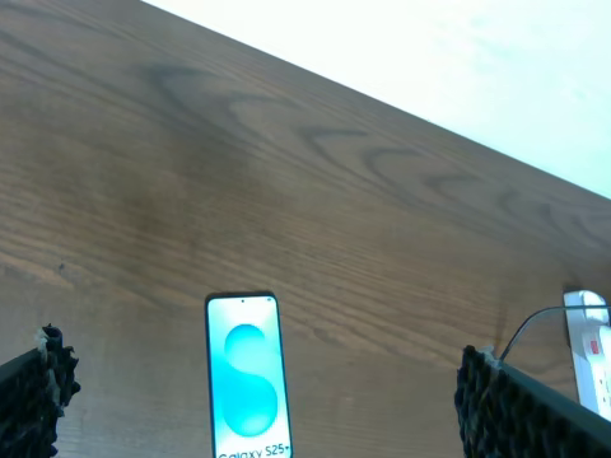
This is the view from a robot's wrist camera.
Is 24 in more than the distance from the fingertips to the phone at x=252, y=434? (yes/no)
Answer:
Yes.
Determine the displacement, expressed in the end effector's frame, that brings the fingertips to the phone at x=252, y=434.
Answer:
0.5 in to the left / 10.4 in down / 7.4 in forward.
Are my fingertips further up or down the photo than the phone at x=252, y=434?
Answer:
Up.
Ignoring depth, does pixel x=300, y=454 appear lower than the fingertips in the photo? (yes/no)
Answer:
Yes.
